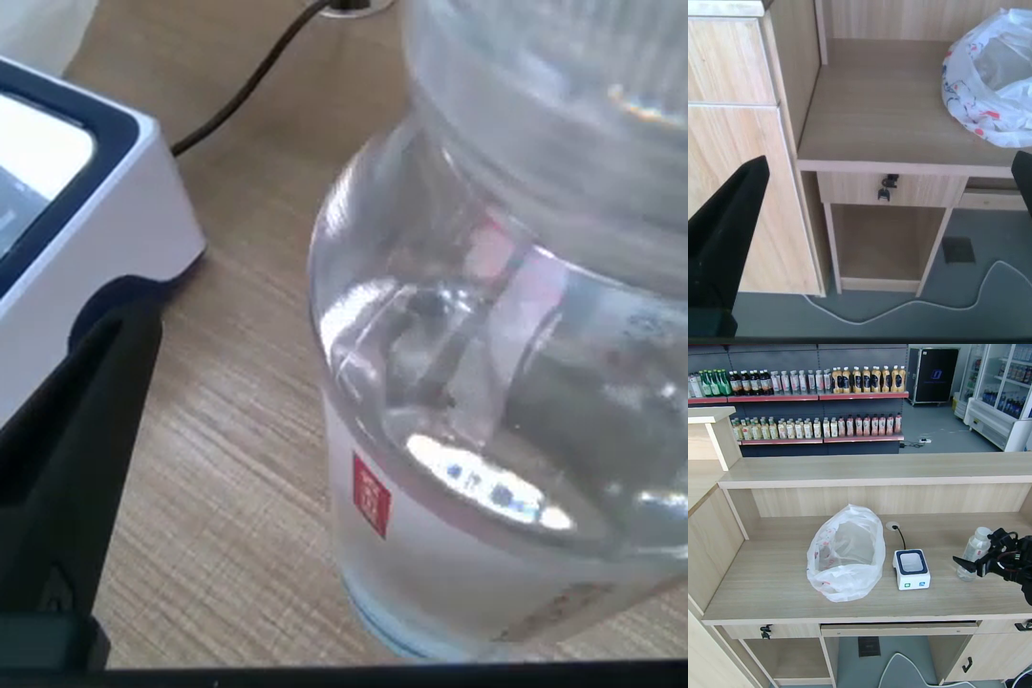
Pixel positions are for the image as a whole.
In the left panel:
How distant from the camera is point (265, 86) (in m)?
0.325

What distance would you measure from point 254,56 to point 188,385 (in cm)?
20.1

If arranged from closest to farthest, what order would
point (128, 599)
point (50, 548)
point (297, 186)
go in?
point (50, 548) < point (128, 599) < point (297, 186)

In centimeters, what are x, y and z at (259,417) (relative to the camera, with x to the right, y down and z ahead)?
(-3.1, 2.7, 23.0)

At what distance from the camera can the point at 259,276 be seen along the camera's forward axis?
0.859ft

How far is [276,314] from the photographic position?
0.827 feet

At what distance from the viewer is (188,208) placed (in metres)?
0.246

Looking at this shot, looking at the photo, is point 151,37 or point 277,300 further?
point 151,37

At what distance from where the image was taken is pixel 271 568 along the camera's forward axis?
203 millimetres

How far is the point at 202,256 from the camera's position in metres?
0.266

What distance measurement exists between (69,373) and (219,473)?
0.409 feet

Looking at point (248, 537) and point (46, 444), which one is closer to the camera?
point (46, 444)

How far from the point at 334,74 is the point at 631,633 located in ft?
0.939

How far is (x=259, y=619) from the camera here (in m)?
0.195

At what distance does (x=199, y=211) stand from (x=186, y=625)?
17.1 centimetres

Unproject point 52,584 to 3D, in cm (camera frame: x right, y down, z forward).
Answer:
(-3.8, 3.1, 8.2)

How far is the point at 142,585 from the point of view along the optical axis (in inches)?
7.91

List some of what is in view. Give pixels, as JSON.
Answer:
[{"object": "bottle", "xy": [607, 382]}]
